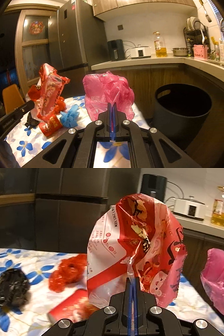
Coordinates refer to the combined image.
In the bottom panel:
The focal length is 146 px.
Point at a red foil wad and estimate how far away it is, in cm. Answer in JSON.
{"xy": [67, 271], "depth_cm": 31.0}
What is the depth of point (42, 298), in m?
0.26
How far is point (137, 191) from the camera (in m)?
1.41
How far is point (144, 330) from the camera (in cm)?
7.1
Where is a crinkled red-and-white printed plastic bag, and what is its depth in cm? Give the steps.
Position in the image: (135, 247)
Endpoints: (87, 255), (185, 248)
Apparent size = √((185 - 87)² + (255 - 248)²) = 98 px
Real size ≈ 10.5 cm
Distance from the camera = focal length · real size / apparent size = 146 · 10.5 / 98 = 15.6 cm
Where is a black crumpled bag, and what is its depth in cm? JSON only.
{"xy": [11, 287], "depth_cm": 19.1}
